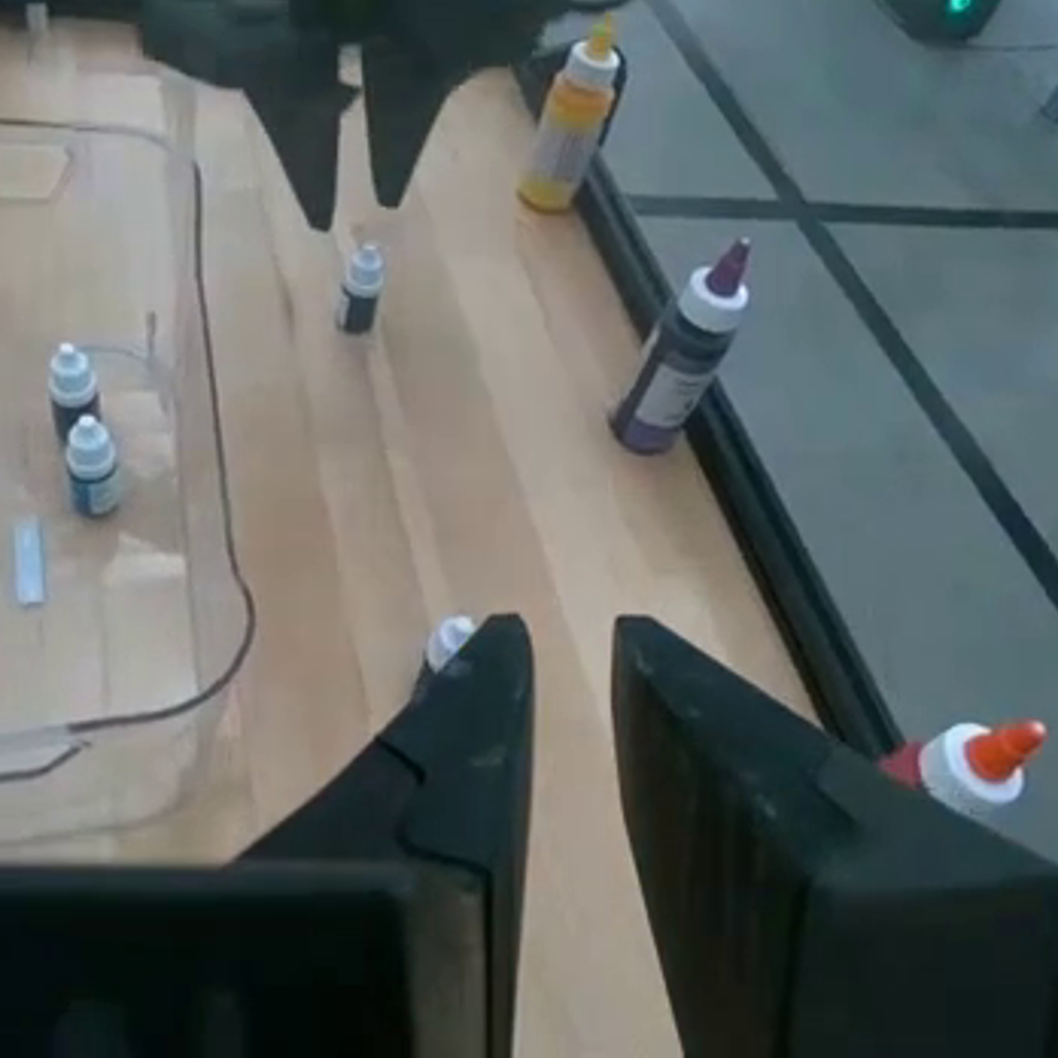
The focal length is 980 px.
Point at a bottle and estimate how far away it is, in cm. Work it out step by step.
Position in the image: (697, 323)
Endpoints: (653, 328), (722, 361)
Size in the image = sqrt((722 - 653)^2 + (361 - 328)^2) = 76 px
True size: about 3.5 cm
Depth = focal length * true size / size in the image = 980 * 3.5 / 76 = 45.1 cm
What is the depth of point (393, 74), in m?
0.431
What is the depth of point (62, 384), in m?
0.395
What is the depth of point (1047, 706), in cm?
156.2
